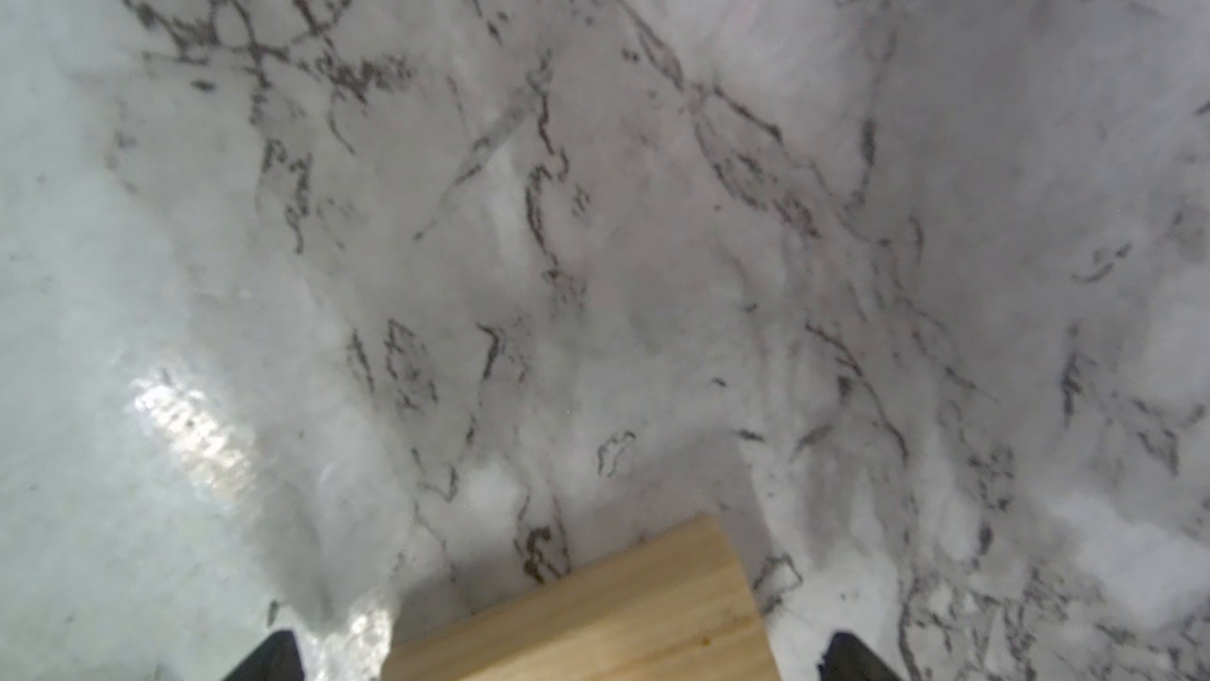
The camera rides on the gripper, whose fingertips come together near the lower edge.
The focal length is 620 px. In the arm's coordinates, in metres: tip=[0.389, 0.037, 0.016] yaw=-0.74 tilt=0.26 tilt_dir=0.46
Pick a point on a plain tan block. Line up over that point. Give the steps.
Plain tan block: at (602, 678)
Going straight down, the gripper lands at: (552, 673)
Offset right in the picture ~ 0.008 m
Offset up in the picture ~ -0.001 m
Picture right, in the arm's axes = (cos(yaw), sin(yaw)) = (cos(-0.74), sin(-0.74)) = (0.738, -0.674)
Picture up, in the arm's axes = (-sin(yaw), cos(yaw)) = (0.674, 0.738)
Move = offset right * picture right + offset up * picture up = 0.008 * (0.738, -0.674) + (-0.001) * (0.674, 0.738) = (0.005, -0.006) m
Goal = tip + move = (0.389, 0.037) + (0.005, -0.006) = (0.394, 0.031) m
Distance to move = sqrt(0.005**2 + (-0.006)**2) = 0.008 m
Lined up already (within 0.02 m)? 0.008 < 0.02, so yes
